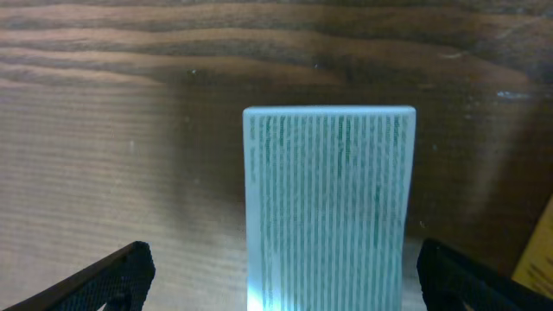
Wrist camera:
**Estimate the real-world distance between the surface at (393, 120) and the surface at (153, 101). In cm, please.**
About 9.8 centimetres

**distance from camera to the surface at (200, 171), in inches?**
About 4.8 inches

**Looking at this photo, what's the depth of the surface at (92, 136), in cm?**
About 13.0 centimetres

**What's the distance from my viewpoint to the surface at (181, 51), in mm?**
About 116 millimetres

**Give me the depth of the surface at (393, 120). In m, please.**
About 0.077 metres

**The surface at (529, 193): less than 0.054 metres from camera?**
Nope

